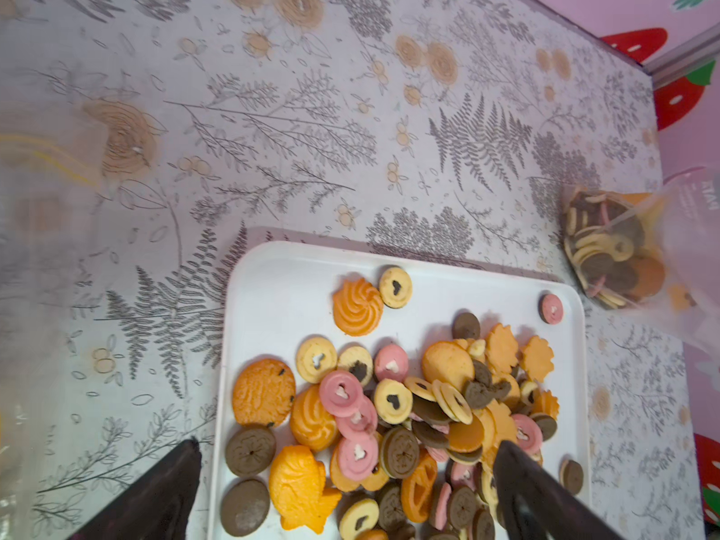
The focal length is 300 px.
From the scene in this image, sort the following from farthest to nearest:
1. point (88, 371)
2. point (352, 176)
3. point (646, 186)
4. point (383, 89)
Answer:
point (646, 186), point (383, 89), point (352, 176), point (88, 371)

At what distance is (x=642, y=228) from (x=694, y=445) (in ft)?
1.515

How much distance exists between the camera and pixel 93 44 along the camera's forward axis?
0.179m

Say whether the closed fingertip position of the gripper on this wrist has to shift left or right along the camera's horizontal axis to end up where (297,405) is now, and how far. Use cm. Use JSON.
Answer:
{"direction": "left", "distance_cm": 4.0}

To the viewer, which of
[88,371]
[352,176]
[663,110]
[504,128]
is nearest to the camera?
[88,371]

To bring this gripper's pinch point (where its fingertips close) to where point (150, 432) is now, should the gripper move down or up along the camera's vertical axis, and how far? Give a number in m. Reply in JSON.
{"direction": "down", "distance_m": 0.034}

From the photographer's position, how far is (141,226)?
178 millimetres

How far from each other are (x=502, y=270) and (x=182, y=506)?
31.6 centimetres

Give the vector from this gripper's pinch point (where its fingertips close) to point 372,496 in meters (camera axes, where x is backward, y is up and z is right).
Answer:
(-0.126, -0.104, 0.012)

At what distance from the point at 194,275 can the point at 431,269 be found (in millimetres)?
186

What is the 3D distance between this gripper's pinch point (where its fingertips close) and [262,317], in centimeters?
12.6

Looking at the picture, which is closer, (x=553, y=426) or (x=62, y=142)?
(x=62, y=142)

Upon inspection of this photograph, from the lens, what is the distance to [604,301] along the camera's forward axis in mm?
362

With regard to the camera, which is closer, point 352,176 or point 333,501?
point 333,501

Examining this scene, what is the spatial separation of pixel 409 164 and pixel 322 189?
91 mm

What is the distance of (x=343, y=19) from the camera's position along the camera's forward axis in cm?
26.3

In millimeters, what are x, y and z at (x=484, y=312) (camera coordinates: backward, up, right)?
(-297, -39, 121)

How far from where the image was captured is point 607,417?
0.377 meters

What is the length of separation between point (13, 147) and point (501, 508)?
0.268 meters

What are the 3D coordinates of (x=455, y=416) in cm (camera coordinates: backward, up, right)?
(-21.6, -9.9, 6.8)

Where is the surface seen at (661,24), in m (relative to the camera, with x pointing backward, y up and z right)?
(-0.483, 0.345, 0.452)

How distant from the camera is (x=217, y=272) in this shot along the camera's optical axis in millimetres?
194

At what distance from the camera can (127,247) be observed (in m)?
0.174

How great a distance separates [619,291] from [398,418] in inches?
11.56

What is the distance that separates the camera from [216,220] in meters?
0.197

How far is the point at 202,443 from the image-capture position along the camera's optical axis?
0.178m

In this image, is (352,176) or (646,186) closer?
(352,176)
